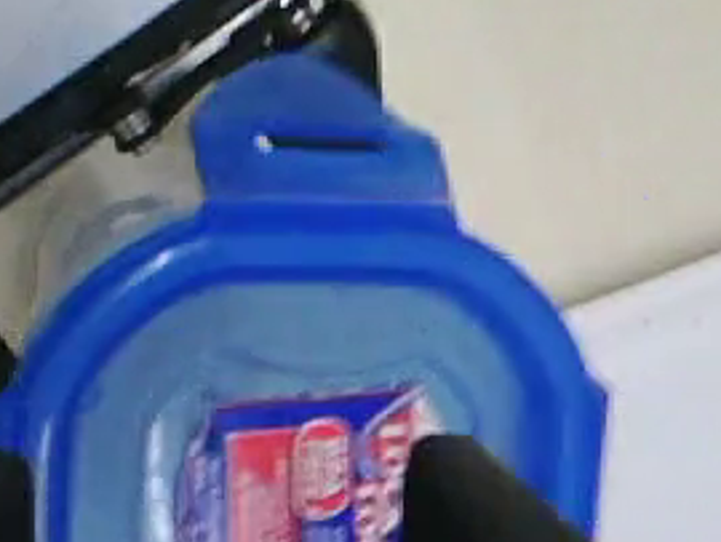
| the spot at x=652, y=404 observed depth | 0.389 meters. |
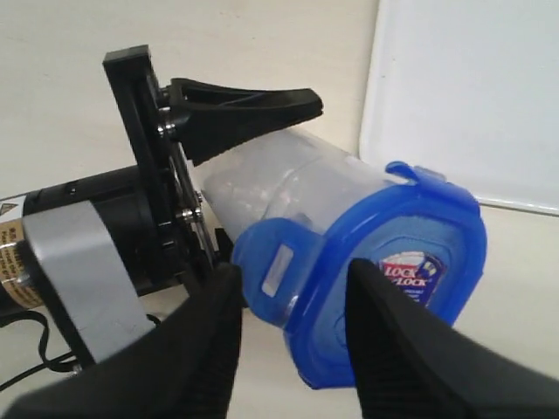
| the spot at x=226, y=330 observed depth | 0.095 meters. |
